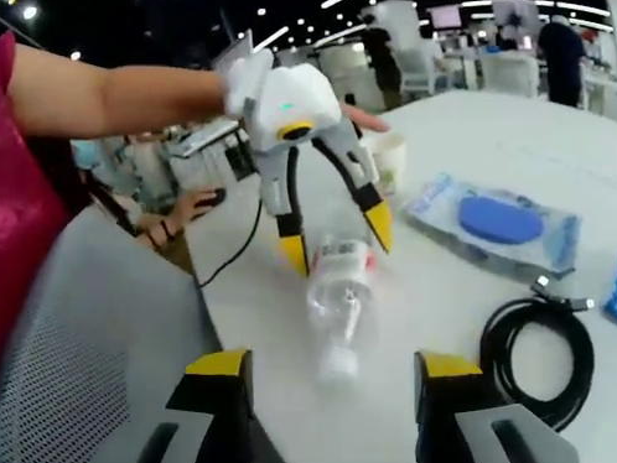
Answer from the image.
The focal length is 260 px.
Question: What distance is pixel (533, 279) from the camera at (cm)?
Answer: 17

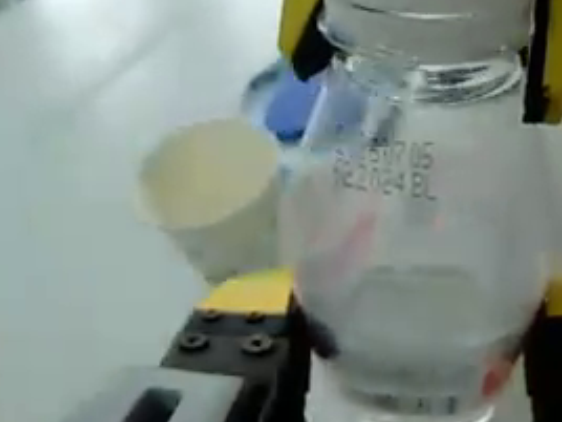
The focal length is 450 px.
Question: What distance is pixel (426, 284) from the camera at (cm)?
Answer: 7

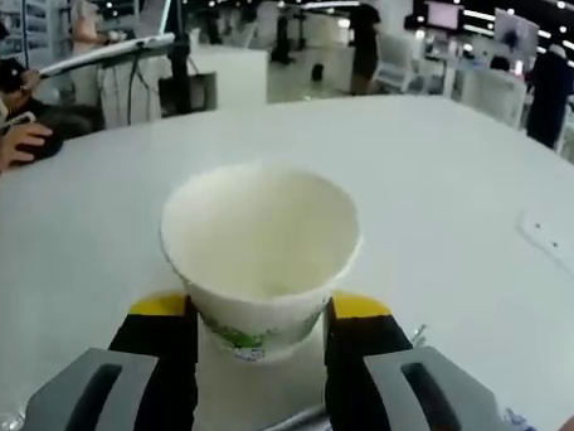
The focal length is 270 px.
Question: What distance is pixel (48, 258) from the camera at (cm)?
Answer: 15

